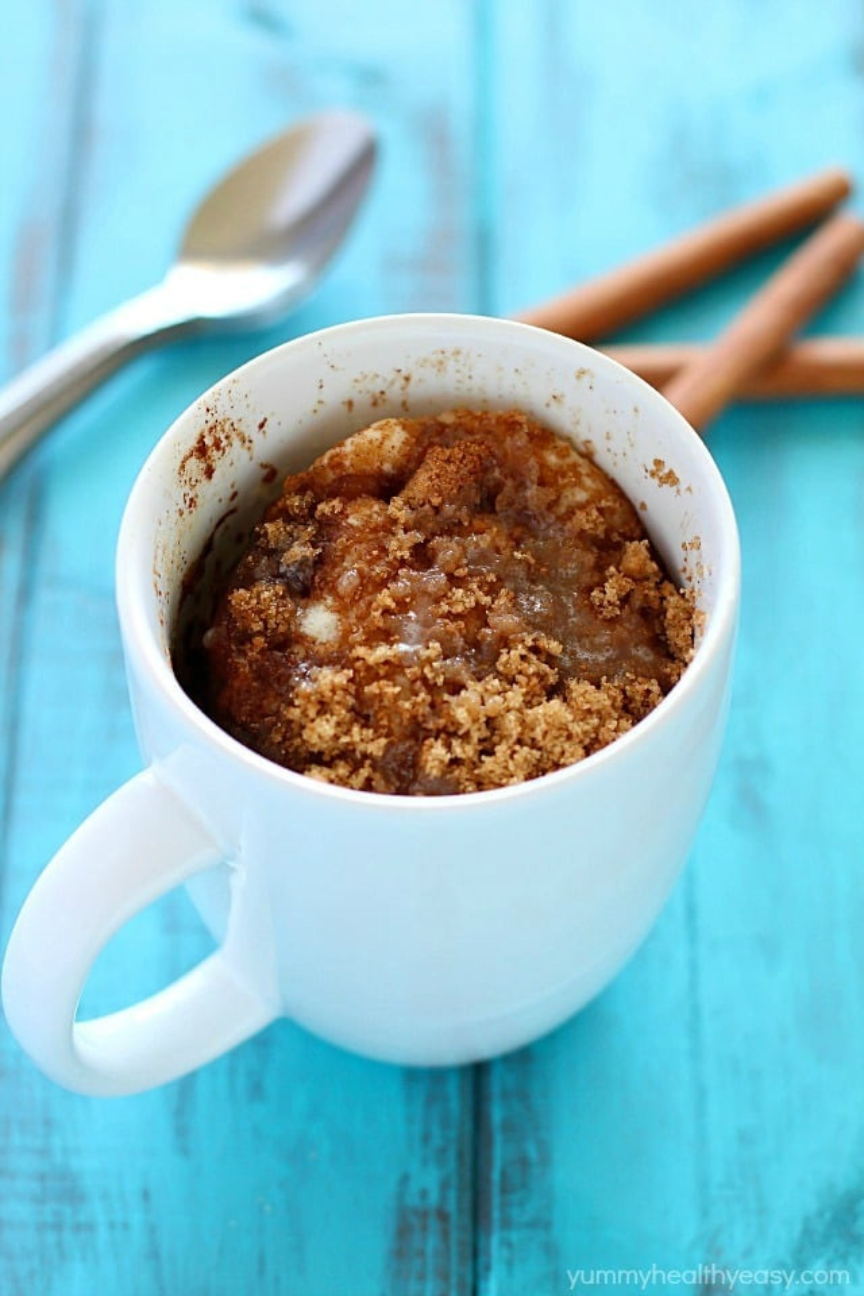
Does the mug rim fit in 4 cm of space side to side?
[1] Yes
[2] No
[2] No
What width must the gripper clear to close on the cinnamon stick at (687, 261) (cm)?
1.0 cm
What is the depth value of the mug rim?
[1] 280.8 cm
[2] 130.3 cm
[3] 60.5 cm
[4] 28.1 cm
[4] 28.1 cm
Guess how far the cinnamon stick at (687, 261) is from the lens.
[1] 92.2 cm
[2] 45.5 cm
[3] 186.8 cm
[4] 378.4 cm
[2] 45.5 cm
